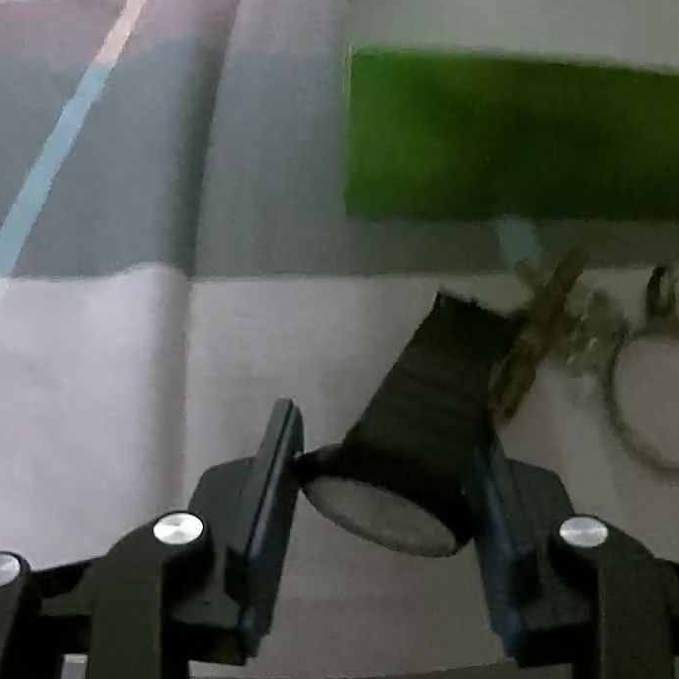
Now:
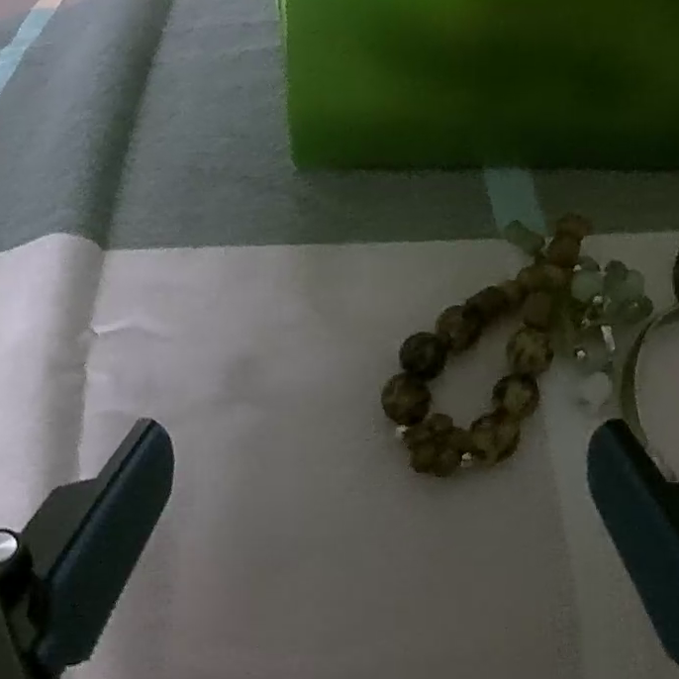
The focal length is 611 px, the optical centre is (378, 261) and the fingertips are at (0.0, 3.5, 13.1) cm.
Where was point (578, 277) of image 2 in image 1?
[570, 301]
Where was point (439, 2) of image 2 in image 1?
[463, 96]
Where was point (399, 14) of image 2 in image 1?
[432, 104]
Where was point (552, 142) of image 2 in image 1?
[556, 196]
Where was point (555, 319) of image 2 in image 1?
[552, 331]
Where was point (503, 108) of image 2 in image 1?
[511, 172]
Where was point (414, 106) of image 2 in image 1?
[444, 172]
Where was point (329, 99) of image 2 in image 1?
[377, 166]
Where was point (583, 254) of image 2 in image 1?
[578, 284]
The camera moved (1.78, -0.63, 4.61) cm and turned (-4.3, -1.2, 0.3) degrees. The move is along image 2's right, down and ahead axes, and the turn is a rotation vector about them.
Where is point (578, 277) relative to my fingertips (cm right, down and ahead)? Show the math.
In image 1: (570, 301)
Lens distortion: small
Corrected for the turn = (570, 301) rotated by (4.3, 1.2, -0.3) degrees = (584, 254)
Parallax in y = 254 − 277 = -23 px
Pixels from centre = 254 − 261 = -7 px
Depth = (focal length × move down − pixels from centre × move ahead) / parallax = (611 × (-0.63) − (-7) × 4.61) / (-23) = (-384.93 − (-32.27)) / (-23) = -352.66 / (-23) = 15.3 cm
Right of the camera ≈ 5.2 cm
Down from the camera ≈ 0.4 cm
Offset = (right, down, depth) − fingertips = (5.2, 0.4, 15.3) − (0.0, 3.5, 13.1) = (5.2, -3.1, 2.2) cm
Would closing now pinch that exact spot? no
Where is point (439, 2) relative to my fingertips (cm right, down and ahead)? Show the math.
In image 1: (463, 96)
Lens distortion: large, but it has little effect on this depth
Corrected for the turn = (463, 96) rotated by (4.3, 1.2, -0.3) degrees = (477, 45)
Parallax in y = 45 − 2 = 43 px
Pixels from centre = 45 − 261 = -216 px
Depth = (focal length × move down − pixels from centre × move ahead) / parallax = (611 × (-0.63) − (-216) × 4.61) / 43 = (-384.93 − (-995.76)) / 43 = 610.83 / 43 = 14.2 cm
Right of the camera ≈ 1.5 cm
Down from the camera ≈ -6.4 cm
Offset = (right, down, depth) − fingertips = (1.5, -6.4, 14.2) − (0.0, 3.5, 13.1) = (1.5, -9.9, 1.1) cm
Would closing now pinch that exact spot? no
